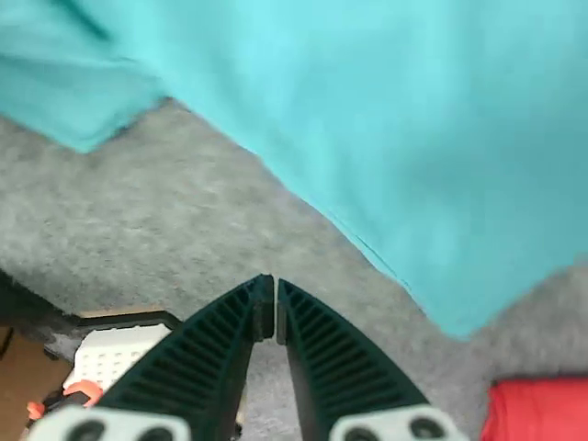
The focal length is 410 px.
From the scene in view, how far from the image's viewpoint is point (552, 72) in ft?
0.510

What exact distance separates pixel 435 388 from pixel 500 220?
4.90 inches

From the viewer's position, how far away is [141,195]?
7.92 inches

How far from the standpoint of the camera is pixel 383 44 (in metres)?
0.155

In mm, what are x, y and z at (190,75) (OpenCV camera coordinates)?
(-45, -59, 168)

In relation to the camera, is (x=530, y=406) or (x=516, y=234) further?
(x=530, y=406)

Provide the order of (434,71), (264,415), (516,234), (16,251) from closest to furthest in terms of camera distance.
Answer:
1. (434,71)
2. (516,234)
3. (16,251)
4. (264,415)

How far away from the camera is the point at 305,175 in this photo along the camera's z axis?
0.614ft

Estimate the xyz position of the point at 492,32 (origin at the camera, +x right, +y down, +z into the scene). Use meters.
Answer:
(0.069, -0.068, 0.150)

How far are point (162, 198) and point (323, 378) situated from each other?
0.140m

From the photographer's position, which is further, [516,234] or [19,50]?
[516,234]

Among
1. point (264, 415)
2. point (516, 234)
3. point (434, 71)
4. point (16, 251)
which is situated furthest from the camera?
point (264, 415)

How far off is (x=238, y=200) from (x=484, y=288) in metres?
0.132

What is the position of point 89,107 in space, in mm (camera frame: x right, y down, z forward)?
(-92, -49, 179)

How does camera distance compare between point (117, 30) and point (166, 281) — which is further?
point (166, 281)

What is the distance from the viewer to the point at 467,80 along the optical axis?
0.160 meters

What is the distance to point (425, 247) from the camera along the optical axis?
20.3 centimetres

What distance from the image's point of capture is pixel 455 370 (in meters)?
0.248

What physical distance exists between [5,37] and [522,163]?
219 millimetres

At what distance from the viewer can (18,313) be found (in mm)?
251

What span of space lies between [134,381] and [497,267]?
177mm

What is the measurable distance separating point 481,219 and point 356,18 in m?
0.104

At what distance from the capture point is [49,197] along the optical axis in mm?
206
